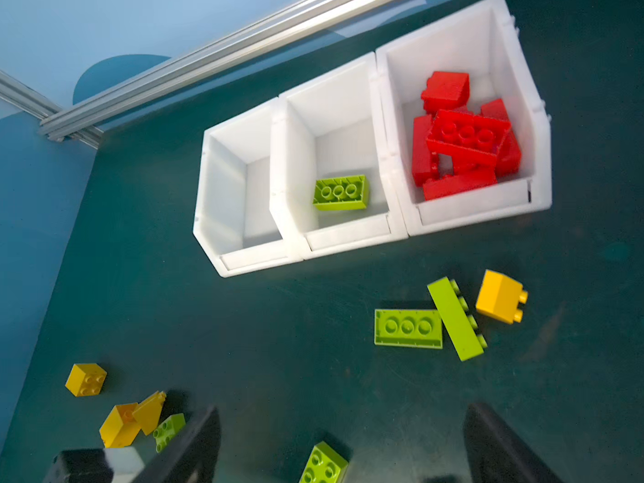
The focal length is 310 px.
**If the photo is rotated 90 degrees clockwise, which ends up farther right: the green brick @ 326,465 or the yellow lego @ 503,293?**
the yellow lego

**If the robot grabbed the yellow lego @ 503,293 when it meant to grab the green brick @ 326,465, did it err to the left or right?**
right

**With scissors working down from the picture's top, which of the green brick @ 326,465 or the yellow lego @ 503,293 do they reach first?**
the yellow lego

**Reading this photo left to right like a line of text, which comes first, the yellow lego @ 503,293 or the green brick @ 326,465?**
the green brick

